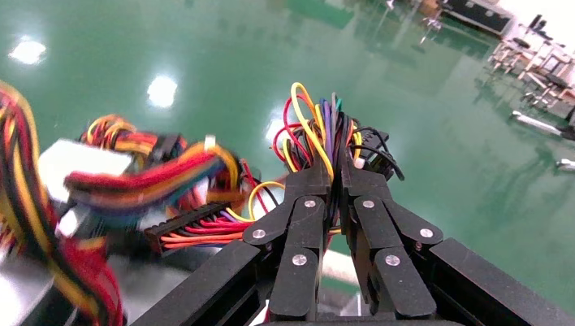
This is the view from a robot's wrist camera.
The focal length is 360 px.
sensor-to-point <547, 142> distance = 3.7 m
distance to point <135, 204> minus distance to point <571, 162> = -3.1 m
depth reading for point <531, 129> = 3.9 m
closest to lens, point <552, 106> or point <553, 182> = point <553, 182>
